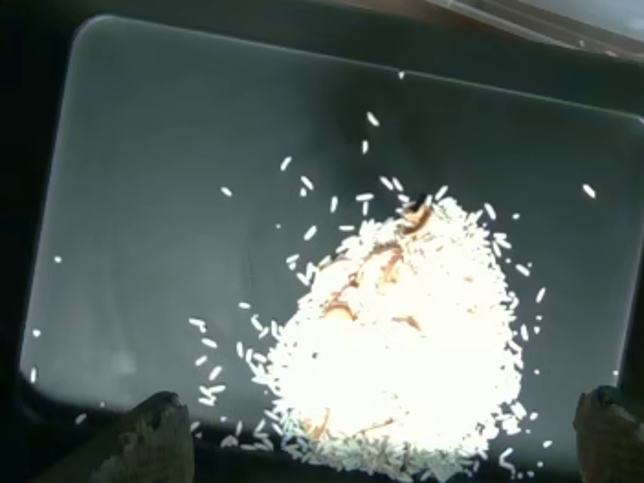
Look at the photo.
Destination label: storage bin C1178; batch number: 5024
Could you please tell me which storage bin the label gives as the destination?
C1178
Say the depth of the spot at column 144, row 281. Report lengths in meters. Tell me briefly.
The spot at column 144, row 281 has a depth from the camera of 0.251 metres.
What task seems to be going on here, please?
Possibly scooping or gathering loose grains
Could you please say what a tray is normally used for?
A tray is normally used for holding or carrying things.
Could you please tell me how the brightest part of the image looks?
Overexposed and washed out
